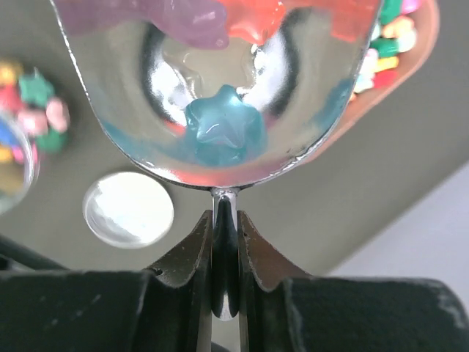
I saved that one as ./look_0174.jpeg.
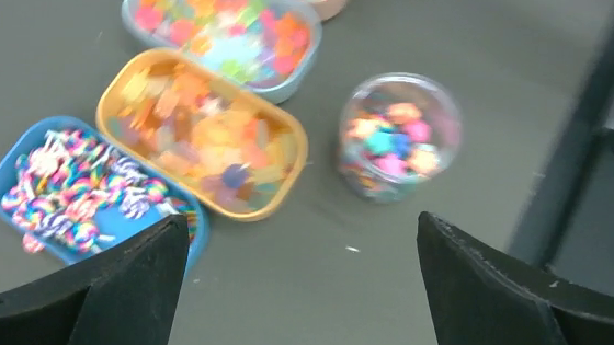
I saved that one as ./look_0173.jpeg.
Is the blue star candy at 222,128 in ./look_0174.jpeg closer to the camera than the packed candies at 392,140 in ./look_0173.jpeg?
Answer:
Yes.
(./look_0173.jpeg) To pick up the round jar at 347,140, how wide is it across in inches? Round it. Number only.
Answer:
4
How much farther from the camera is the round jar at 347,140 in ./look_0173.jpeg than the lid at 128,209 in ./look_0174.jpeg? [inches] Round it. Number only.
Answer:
2
